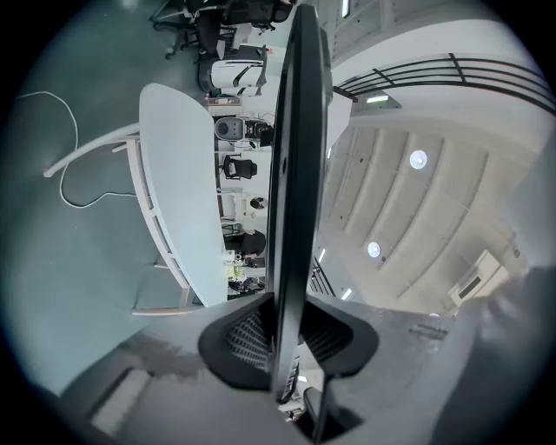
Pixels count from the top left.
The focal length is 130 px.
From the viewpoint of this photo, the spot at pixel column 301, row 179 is 7 cm away.
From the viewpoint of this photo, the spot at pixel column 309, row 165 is 7 cm away.
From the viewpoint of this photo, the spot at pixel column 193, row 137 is 39 cm away.
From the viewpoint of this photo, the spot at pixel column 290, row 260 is 7 cm away.
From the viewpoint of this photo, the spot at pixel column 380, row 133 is 395 cm away.
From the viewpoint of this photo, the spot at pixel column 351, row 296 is 527 cm away.
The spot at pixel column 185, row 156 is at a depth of 35 cm.
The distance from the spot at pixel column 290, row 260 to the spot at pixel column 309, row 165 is 5 cm.
